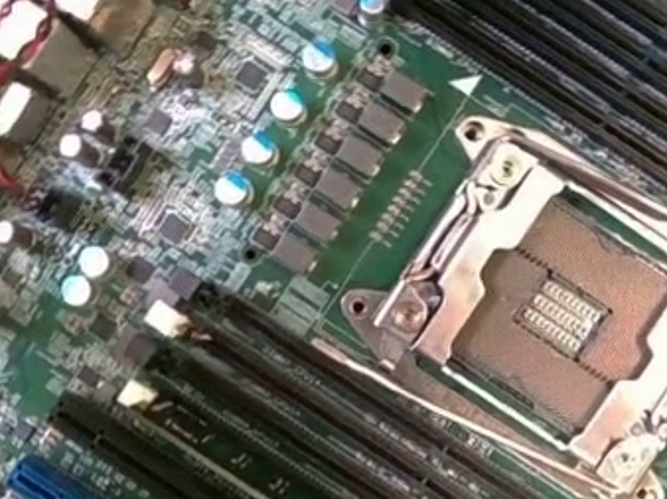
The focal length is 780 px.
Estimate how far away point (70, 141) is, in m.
0.200
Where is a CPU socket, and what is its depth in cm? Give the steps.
Position in the image: (555, 316)
Edge pixels: (488, 426), (618, 180)
Size in pixels = sqrt((618 - 488)**2 + (426 - 180)**2) = 278 px
Actual size ~ 7.4 cm
Depth = focal length * actual size / size in pixels = 780 * 7.4 / 278 = 20.8 cm
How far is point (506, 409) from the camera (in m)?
0.207
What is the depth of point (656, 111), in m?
0.204
